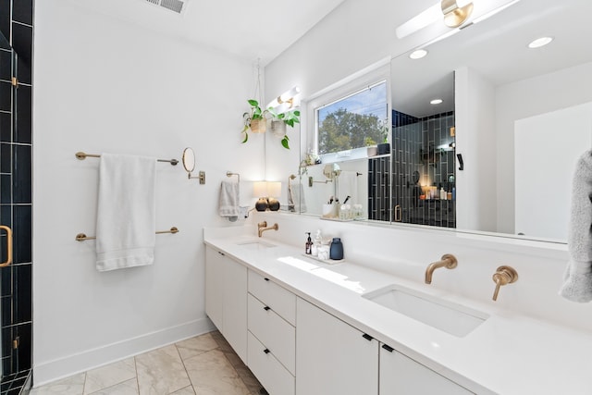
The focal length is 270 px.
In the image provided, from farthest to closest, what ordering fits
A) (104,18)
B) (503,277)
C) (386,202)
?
(104,18)
(386,202)
(503,277)

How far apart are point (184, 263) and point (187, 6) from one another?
200 centimetres

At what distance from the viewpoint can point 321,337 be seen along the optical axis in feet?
3.64

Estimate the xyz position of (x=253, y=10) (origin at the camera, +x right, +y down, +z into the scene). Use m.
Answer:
(-0.31, -1.38, 2.01)

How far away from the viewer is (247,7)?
1.98 meters

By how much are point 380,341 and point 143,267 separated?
6.49 feet

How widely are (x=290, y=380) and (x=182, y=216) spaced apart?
5.21 feet

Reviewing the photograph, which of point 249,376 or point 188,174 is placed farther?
point 188,174

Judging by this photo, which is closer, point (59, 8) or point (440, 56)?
point (440, 56)

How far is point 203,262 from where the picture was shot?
97.0 inches

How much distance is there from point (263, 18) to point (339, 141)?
1120 mm

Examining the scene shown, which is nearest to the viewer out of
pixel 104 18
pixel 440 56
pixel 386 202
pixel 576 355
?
pixel 576 355

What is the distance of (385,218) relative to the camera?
169cm

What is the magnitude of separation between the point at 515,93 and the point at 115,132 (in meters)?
2.47

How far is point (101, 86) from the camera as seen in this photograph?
2008mm

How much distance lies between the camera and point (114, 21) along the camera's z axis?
205cm

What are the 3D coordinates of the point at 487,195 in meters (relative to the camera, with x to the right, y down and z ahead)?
(0.86, -0.01, 1.21)

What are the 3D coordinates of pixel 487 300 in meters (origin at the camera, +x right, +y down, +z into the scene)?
(0.78, 0.42, 1.11)

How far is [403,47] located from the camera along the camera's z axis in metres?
1.60

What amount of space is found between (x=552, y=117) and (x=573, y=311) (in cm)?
70

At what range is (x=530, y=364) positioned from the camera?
2.32ft

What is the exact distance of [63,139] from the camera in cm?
187
